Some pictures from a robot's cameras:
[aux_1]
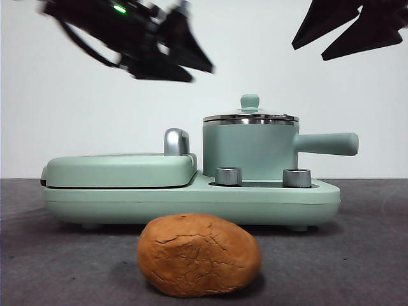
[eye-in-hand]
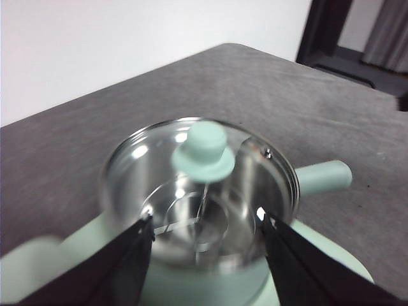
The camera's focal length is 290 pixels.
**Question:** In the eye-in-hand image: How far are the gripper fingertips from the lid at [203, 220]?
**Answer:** Around 10.8 cm

